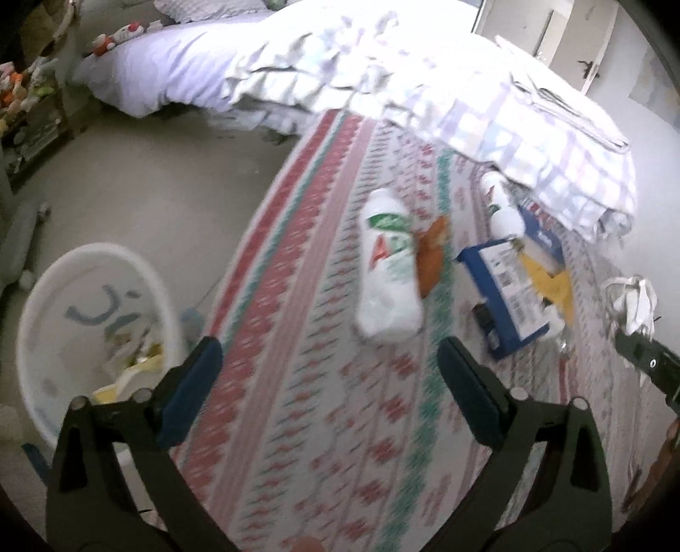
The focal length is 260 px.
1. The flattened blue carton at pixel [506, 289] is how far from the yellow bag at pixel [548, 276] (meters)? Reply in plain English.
A string stretched from the yellow bag at pixel [548, 276] to the flattened blue carton at pixel [506, 289] would measure 0.113m.
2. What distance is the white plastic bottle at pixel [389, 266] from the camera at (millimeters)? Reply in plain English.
Measured from the camera, the white plastic bottle at pixel [389, 266] is 146mm away.
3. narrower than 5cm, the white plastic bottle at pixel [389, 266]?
yes
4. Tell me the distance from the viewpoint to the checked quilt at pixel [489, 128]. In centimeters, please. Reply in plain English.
The estimated depth of the checked quilt at pixel [489, 128] from the camera is 22.6cm.
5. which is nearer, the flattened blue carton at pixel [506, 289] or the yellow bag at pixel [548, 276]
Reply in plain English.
Comparing how far the flattened blue carton at pixel [506, 289] and the yellow bag at pixel [548, 276] are from the camera, the nearer is the flattened blue carton.
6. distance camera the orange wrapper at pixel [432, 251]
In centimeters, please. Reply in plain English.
The depth of the orange wrapper at pixel [432, 251] is 18.3cm.
